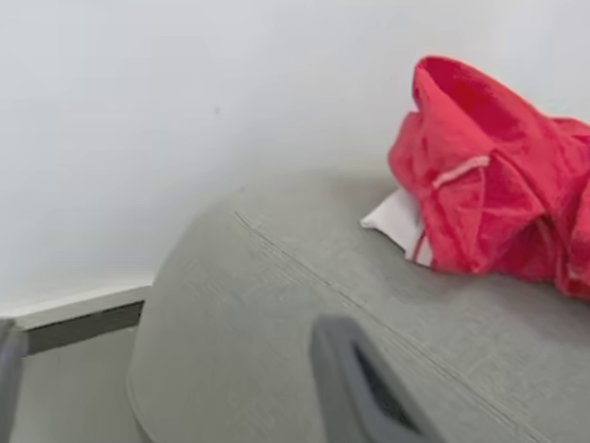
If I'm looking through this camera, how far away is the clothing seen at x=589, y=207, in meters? approximately 0.468 meters
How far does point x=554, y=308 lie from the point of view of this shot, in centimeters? approximately 50.4 centimeters
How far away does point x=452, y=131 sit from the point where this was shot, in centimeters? approximately 49.8 centimeters
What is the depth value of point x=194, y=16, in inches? approximately 29.2 inches
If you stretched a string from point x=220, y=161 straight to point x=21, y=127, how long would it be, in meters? approximately 0.285 meters
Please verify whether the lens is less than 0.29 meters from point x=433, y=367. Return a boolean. false
